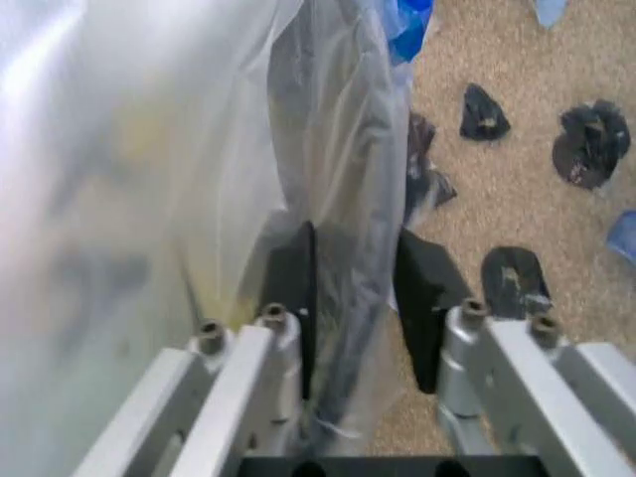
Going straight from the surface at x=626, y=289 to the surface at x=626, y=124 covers 14.2 centimeters.
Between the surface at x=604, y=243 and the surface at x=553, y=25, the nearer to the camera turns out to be the surface at x=604, y=243.
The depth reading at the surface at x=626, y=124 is 33.7 centimeters.
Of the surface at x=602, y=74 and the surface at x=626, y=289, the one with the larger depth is the surface at x=602, y=74.
